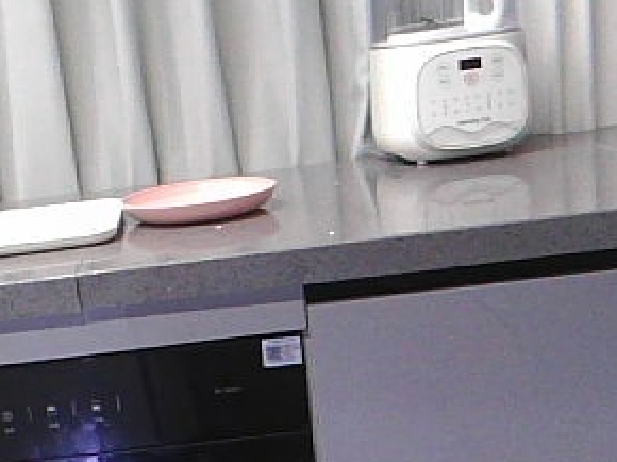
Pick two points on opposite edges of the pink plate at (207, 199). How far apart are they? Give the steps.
Real size ≈ 18.0 cm
Endpoints: (124, 210), (270, 192)
Size in the image = √((270 − 124)² + (210 − 192)²) = 147 px
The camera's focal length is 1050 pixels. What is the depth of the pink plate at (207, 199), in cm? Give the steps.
Distance from the camera = focal length × real size / size in the image = 1050 × 18.0 / 147 = 128.6 cm
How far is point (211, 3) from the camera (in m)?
1.621
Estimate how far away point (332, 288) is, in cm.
108.1
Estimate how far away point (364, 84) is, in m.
1.656
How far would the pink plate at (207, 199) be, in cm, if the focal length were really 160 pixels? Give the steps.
Distance from the camera = focal length × real size / size in the image = 160 × 18.0 / 147 = 19.6 cm
